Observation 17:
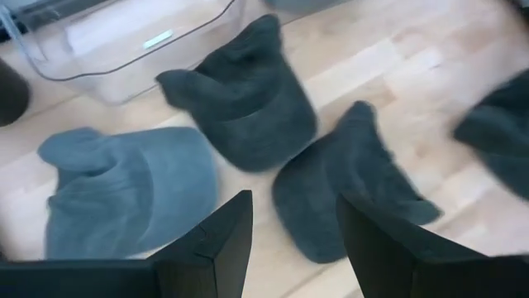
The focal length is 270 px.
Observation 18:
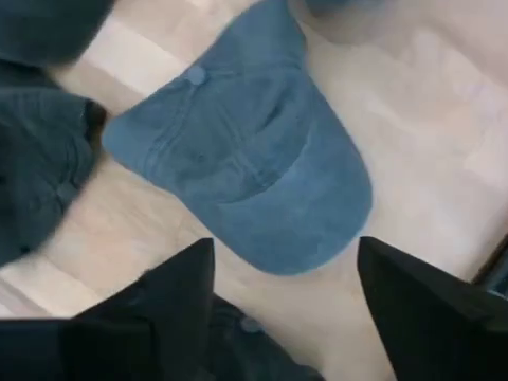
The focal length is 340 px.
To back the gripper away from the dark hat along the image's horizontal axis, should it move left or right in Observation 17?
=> left
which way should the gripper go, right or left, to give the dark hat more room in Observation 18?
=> right
